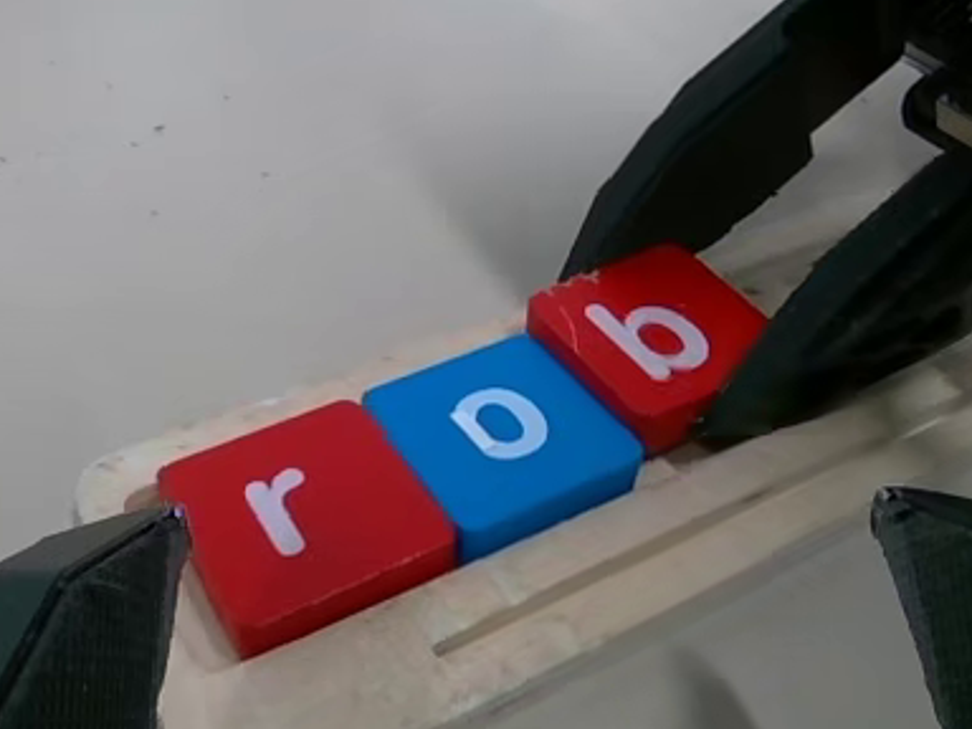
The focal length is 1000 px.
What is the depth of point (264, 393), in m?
0.164
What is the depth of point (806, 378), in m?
0.141
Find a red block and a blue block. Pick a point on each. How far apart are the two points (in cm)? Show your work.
Red block: pixel (315, 525), depth ≈ 13.3 cm
Blue block: pixel (535, 451), depth ≈ 14.2 cm
Difference across the image ≈ 3.2 cm
Depth difference = 14.2 - 13.3 = 0.9 cm
Straight-line distance = √(difference across the image² + depth difference²) = √(3.2² + 0.9²) = 3.3 cm
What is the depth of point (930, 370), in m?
0.165
